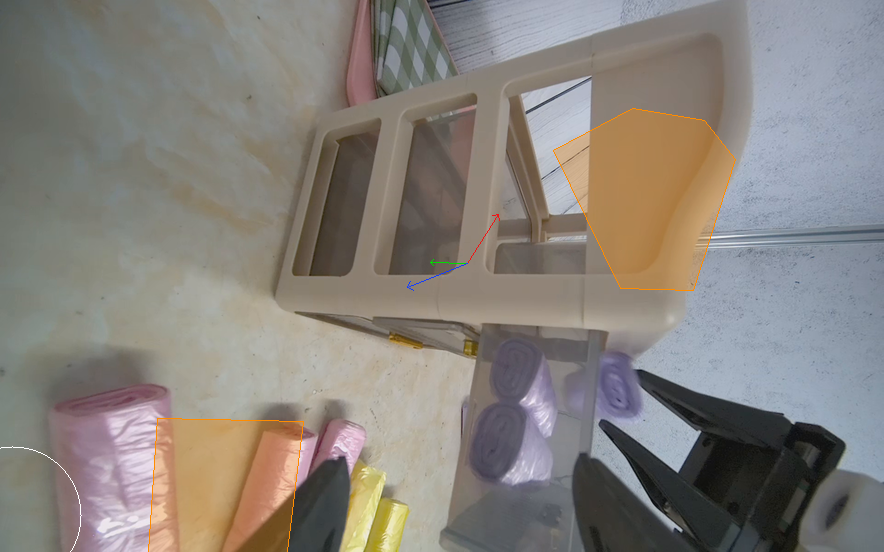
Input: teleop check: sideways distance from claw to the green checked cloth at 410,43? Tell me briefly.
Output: From here, 1.8 inches to the left.
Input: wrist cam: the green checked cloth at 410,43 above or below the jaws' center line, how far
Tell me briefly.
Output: 6.6 inches up in the wrist view.
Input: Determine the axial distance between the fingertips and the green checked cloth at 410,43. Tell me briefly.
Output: 15.1 inches from the fingertips.
